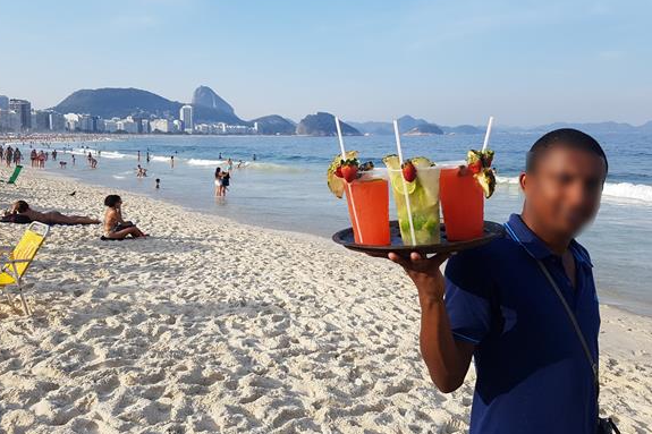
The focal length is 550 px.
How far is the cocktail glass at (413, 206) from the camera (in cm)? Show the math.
Endpoints: (416, 158), (418, 245)
Real size ≈ 21.0 cm
Size in the image = √((418 - 416)² + (245 - 158)²) = 87 px
Depth = focal length × real size / size in the image = 550 × 21.0 / 87 = 132.8 cm
